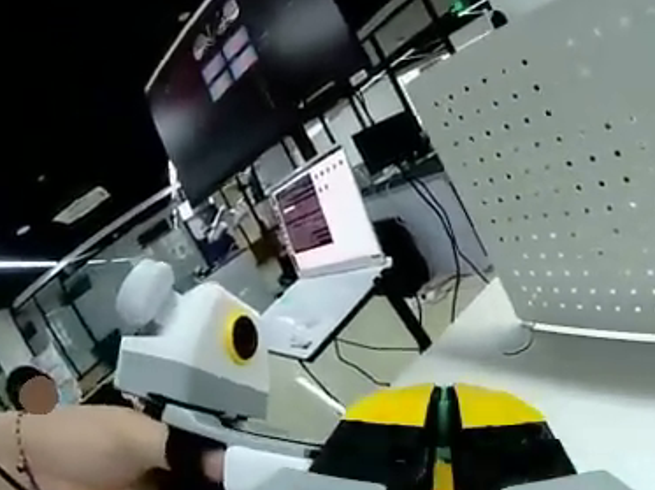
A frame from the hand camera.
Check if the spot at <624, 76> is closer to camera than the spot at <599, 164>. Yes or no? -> Yes.
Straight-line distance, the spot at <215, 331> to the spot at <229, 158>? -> Around 648 mm.
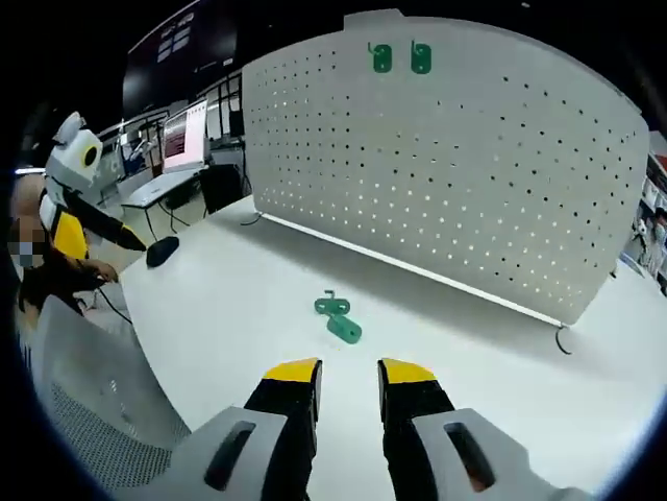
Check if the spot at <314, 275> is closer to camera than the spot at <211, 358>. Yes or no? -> No.
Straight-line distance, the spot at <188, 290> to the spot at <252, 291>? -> Around 127 mm.
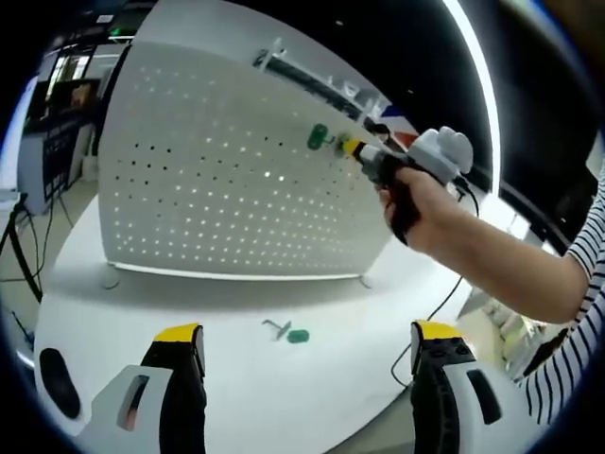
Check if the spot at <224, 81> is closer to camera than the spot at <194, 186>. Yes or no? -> Yes.
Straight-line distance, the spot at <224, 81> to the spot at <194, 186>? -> Around 155 mm.
